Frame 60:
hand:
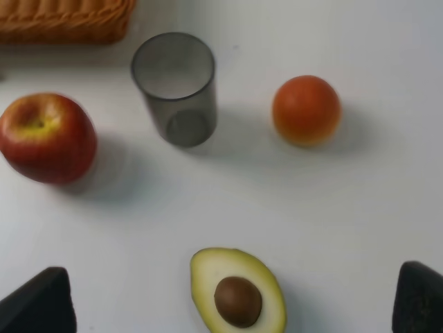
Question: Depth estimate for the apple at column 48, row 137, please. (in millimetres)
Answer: 340 millimetres.

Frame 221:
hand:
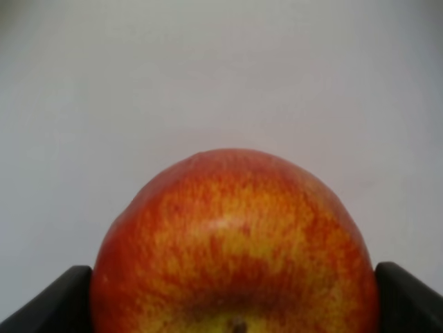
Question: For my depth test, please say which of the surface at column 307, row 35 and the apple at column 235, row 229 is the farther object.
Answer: The surface at column 307, row 35.

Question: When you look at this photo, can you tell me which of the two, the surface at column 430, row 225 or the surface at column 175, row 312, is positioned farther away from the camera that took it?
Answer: The surface at column 430, row 225.

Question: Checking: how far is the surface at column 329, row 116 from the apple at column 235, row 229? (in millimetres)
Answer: 75 millimetres.

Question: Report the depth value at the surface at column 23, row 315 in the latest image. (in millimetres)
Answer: 91 millimetres.

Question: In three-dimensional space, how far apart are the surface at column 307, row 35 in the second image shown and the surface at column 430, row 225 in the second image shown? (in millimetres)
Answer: 84 millimetres.

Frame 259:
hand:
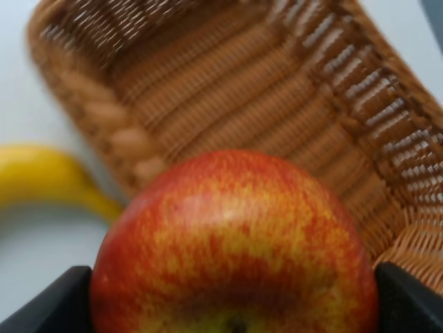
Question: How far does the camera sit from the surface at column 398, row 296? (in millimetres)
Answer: 99 millimetres.

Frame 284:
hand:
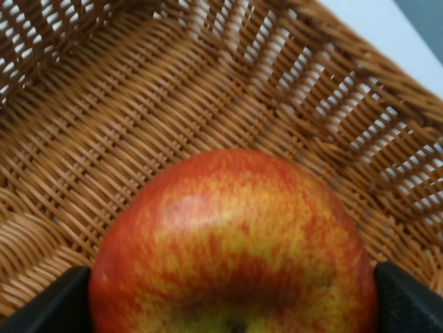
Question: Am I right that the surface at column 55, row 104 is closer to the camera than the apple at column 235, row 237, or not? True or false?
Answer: False.

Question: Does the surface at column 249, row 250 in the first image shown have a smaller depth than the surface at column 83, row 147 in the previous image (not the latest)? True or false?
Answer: False.

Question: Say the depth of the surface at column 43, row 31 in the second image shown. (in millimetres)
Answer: 154 millimetres.

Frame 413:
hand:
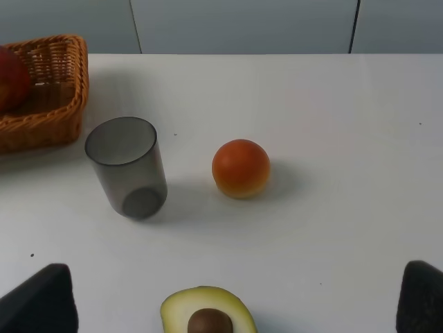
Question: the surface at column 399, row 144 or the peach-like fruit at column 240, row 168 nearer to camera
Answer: The peach-like fruit at column 240, row 168.

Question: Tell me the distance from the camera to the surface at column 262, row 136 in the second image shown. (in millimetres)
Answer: 157 millimetres.

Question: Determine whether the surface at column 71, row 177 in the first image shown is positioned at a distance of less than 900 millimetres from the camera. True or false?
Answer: True.

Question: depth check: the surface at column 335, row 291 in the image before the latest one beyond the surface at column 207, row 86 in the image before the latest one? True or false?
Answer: False.

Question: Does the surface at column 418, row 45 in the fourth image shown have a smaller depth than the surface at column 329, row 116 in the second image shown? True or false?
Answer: False.

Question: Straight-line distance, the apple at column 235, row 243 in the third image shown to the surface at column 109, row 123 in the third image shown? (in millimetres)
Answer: 168 millimetres.

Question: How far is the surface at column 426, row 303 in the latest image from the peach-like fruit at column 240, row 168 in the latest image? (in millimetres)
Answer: 331 millimetres.

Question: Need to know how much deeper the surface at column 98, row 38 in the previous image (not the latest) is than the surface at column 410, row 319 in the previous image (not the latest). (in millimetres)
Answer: 133 millimetres.

